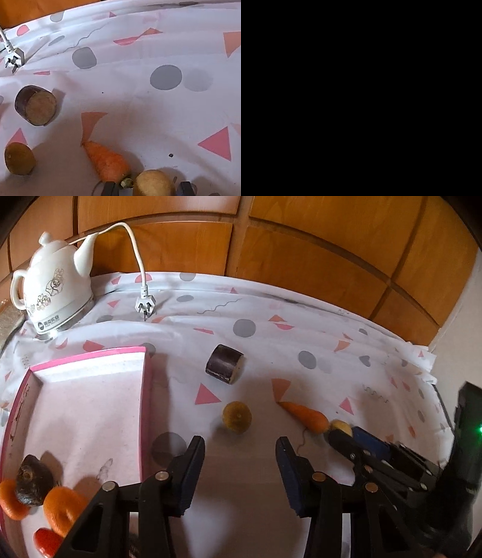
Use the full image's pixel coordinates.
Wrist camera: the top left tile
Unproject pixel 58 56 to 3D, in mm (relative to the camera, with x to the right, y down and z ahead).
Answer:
(-79, -53, 277)

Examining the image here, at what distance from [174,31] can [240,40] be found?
2.67 inches

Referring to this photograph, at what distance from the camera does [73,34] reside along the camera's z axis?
348mm

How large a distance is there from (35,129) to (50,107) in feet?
0.086

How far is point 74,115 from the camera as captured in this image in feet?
0.667

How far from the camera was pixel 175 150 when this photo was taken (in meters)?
0.149

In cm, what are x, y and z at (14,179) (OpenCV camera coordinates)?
(-9.2, 6.6, 16.9)

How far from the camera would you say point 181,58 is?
218 mm

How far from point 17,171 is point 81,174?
5.5cm

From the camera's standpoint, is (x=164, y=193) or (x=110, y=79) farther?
(x=110, y=79)

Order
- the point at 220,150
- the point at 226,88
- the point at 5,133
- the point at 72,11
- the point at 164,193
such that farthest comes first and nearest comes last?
the point at 72,11 > the point at 5,133 > the point at 226,88 > the point at 220,150 > the point at 164,193

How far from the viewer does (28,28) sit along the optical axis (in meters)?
0.396

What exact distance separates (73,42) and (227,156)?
26.6cm

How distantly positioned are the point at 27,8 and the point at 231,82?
418 millimetres

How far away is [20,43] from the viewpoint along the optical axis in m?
0.416

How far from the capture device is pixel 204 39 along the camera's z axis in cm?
20.6

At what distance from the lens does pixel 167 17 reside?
29.1 centimetres

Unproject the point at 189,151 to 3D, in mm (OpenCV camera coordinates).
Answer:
(47, 36, 146)

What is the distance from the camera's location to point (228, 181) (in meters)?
0.120

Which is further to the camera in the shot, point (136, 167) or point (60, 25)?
point (60, 25)

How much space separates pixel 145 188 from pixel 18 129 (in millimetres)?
156

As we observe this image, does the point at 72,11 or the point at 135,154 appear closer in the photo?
the point at 135,154

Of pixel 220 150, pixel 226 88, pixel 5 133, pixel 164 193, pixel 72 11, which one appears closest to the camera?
pixel 164 193
